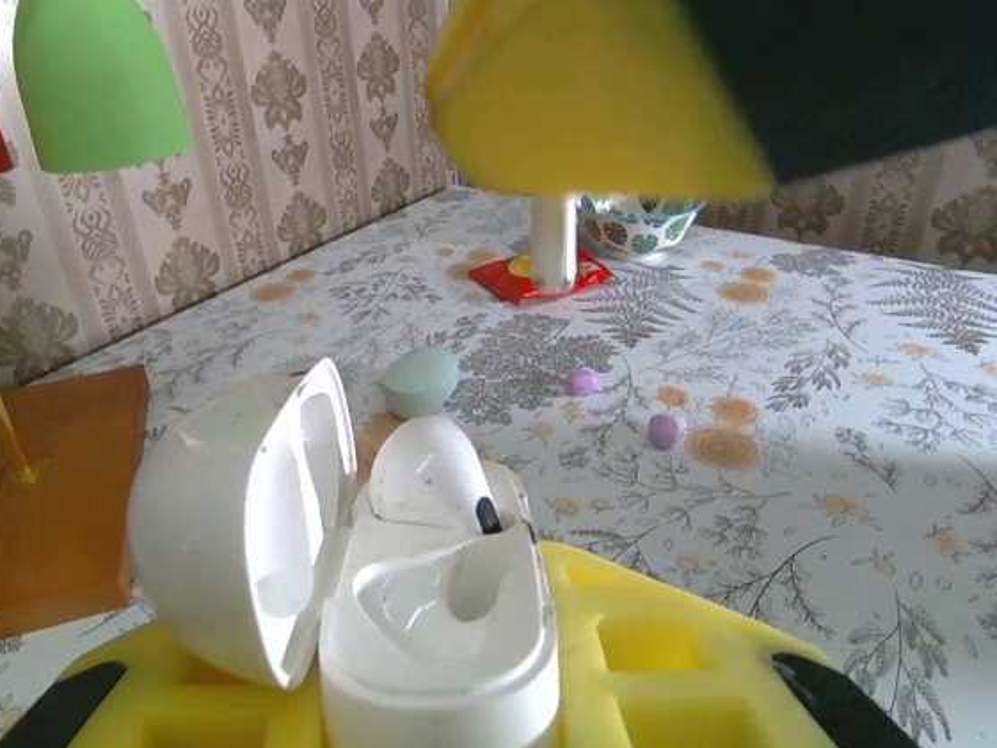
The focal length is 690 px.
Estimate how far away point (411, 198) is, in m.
0.85
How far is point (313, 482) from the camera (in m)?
0.07
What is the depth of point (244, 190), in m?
0.66
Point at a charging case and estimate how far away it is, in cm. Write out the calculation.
Position in the image: (429, 612)
Opposite edges: (153, 446), (558, 693)
Apparent span = √((558 - 153)² + (693 - 446)²) = 474 px
Physical span ≈ 4.0 cm
Depth = focal length × physical span / apparent span = 690 × 4.0 / 474 = 5.8 cm
